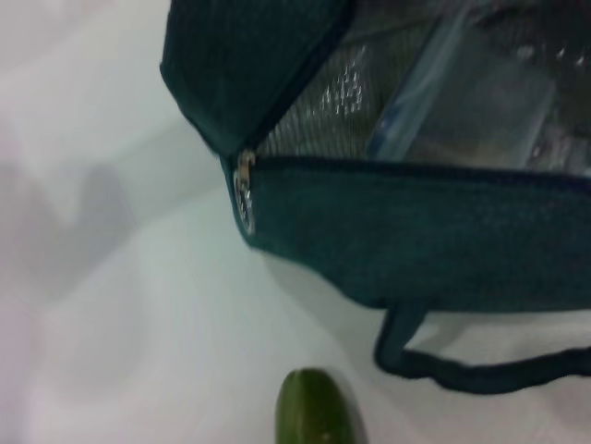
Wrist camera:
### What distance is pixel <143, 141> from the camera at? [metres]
0.425 metres.

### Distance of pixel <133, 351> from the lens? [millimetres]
362 millimetres.

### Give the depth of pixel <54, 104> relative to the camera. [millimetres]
454 millimetres.

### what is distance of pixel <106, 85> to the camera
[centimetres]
45.7 centimetres.

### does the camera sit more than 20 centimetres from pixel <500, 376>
Yes.

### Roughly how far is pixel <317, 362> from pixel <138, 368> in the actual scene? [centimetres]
11.4 centimetres.

